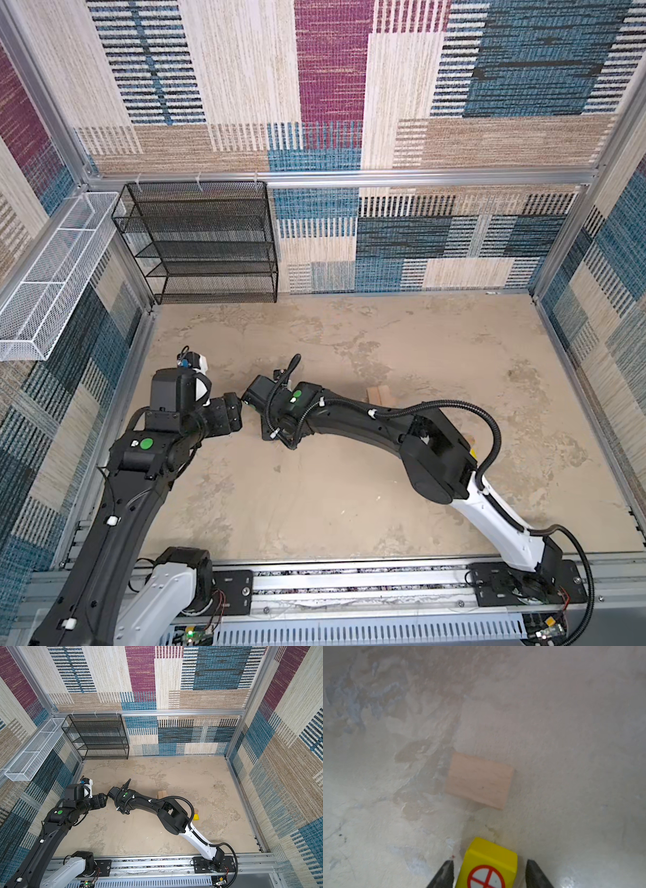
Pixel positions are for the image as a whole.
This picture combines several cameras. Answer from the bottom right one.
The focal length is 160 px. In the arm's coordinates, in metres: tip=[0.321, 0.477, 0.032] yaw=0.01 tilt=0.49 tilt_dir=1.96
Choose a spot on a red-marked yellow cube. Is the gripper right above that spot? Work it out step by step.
Red-marked yellow cube: at (487, 883)
Spot straight below the gripper: (488, 873)
Gap right in the picture ≈ 0.001 m
Gap up in the picture ≈ -0.001 m
Picture right, in the arm's axes = (cos(yaw), sin(yaw)) = (cos(0.01), sin(0.01)) = (1.000, 0.010)
Picture up, in the arm's axes = (-sin(yaw), cos(yaw)) = (-0.010, 1.000)
Move = gap right × picture right + gap up × picture up = 0.001 × (1.000, 0.010) + (-0.001) × (-0.010, 1.000) = (0.001, -0.001) m
Target = tip + move = (0.321, 0.477) + (0.001, -0.001) = (0.322, 0.476) m
Distance to move = √(0.001² + (-0.001)²) = 0.001 m
Lined up (within 0.02 m)? 0.001 < 0.02, so yes
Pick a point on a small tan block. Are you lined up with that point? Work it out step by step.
Small tan block: at (479, 780)
Spot straight below the gripper: (488, 873)
Gap right in the picture ≈ 0.000 m
Gap up in the picture ≈ 0.050 m
Picture right, in the arm's axes = (cos(yaw), sin(yaw)) = (cos(0.01), sin(0.01)) = (1.000, 0.010)
Picture up, in the arm's axes = (-sin(yaw), cos(yaw)) = (-0.010, 1.000)
Move = gap right × picture right + gap up × picture up = 0.000 × (1.000, 0.010) + 0.050 × (-0.010, 1.000) = (-0.001, 0.050) m
Target = tip + move = (0.321, 0.477) + (-0.001, 0.050) = (0.320, 0.527) m
Distance to move = √((-0.001)² + 0.050²) = 0.050 m
Lined up (within 0.02 m)? 0.050 ≥ 0.02, so no
